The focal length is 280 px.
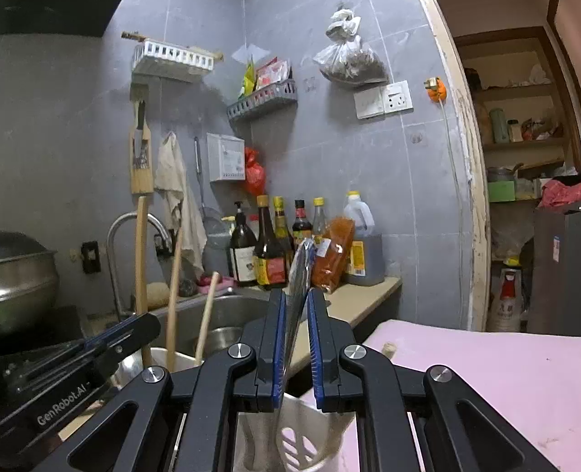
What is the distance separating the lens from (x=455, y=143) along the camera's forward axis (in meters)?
0.593

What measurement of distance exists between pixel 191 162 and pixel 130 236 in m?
0.309

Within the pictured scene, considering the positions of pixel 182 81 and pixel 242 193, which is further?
pixel 242 193

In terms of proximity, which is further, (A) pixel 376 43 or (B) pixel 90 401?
(A) pixel 376 43

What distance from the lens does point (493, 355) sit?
10.79 inches

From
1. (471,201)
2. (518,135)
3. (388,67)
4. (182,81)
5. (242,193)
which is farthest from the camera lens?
(518,135)

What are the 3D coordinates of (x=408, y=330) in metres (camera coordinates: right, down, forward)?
(0.191, 0.155, 0.408)

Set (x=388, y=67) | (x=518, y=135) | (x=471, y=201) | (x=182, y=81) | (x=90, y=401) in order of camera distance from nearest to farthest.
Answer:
1. (x=90, y=401)
2. (x=471, y=201)
3. (x=388, y=67)
4. (x=182, y=81)
5. (x=518, y=135)

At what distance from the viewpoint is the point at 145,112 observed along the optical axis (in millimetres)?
702

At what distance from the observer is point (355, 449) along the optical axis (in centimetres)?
20.2

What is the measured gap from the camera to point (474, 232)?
603 millimetres

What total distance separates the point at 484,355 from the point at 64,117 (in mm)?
1015

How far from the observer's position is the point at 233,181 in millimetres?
949

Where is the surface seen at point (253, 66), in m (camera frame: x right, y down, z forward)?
(-0.150, -0.681, 0.969)

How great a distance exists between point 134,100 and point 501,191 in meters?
1.903

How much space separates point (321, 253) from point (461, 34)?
1934 millimetres

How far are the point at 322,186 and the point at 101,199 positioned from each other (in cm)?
65.6

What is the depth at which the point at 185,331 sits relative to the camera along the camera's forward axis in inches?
26.62

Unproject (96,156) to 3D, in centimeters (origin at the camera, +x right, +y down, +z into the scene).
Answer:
(-52.6, -20.8, 60.0)

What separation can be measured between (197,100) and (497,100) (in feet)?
6.209

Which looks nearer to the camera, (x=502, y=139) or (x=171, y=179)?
(x=171, y=179)

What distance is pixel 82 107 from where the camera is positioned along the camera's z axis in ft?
1.810

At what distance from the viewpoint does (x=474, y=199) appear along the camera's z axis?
59.0 centimetres
